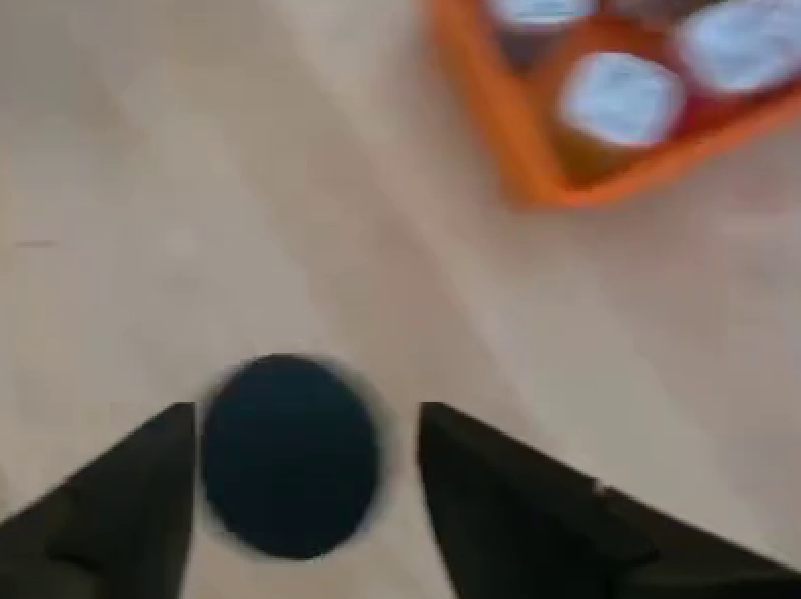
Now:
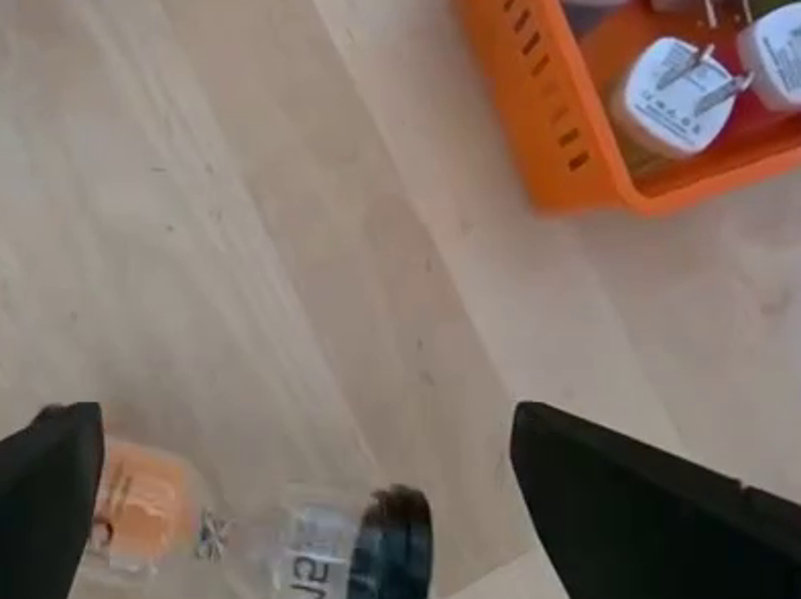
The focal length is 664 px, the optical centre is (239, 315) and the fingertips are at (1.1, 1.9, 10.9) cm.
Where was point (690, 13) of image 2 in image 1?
[640, 20]
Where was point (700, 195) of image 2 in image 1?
[648, 181]
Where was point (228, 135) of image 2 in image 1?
[251, 181]
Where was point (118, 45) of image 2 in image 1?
[155, 121]
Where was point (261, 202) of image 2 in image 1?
[282, 232]
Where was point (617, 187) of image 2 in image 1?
[542, 189]
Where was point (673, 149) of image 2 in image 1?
[614, 146]
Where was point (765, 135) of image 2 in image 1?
[711, 119]
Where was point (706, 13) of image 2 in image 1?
[656, 18]
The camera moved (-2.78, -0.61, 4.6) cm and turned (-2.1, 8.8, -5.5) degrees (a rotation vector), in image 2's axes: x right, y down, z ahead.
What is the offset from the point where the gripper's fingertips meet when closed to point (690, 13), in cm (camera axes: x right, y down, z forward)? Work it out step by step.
Match in image 1: (640, 20)
Lens distortion: small
Corrected for the turn = (640, 20) rotated by (2.1, -8.8, 5.5) degrees = (542, 48)
Shift in x = 542 − 690 = -148 px
Pixels from centre = 542 − 239 = 303 px
Depth = (focal length × move right − pixels from centre × move ahead) ÷ shift = (664 × (-2.78) − 303 × 4.6) ÷ (-148) = (-1845.92 − 1393.8) ÷ (-148) = -3239.72 ÷ (-148) = 21.9 cm
Right of the camera ≈ 15.1 cm
Down from the camera ≈ -10.1 cm
From the fingertips = (right, down, depth) − fingertips = (15.1, -10.1, 21.9) − (1.1, 1.9, 10.9) = (14.0, -12.0, 11.0) cm
Between the fingers? no
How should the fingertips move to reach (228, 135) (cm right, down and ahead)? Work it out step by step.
Match in image 1: (251, 181)
Lens distortion: small
Corrected for the turn = (251, 181) rotated by (2.1, -8.8, 5.5) degrees = (163, 151)
Shift in x = 163 − 228 = -65 px
Pixels from centre = 163 − 239 = -76 px
Depth = (focal length × move right − pixels from centre × move ahead) ÷ shift = (664 × (-2.78) − (-76) × 4.6) ÷ (-65) = (-1845.92 − (-349.6)) ÷ (-65) = -1496.32 ÷ (-65) = 23.0 cm
Right of the camera = (x − centre x) × depth ÷ focal length = (228 − 239) × 23.0 ÷ 664 = -0.4 cm
Down from the camera = (y − centre y) × depth ÷ focal length = (135 − 315) × 23.0 ÷ 664 = -6.2 cm
From the fingertips = (right, down, depth) − fingertips = (-0.4, -6.2, 23.0) − (1.1, 1.9, 10.9) = (-1.5, -8.1, 12.1) cm
Between the fingers? no
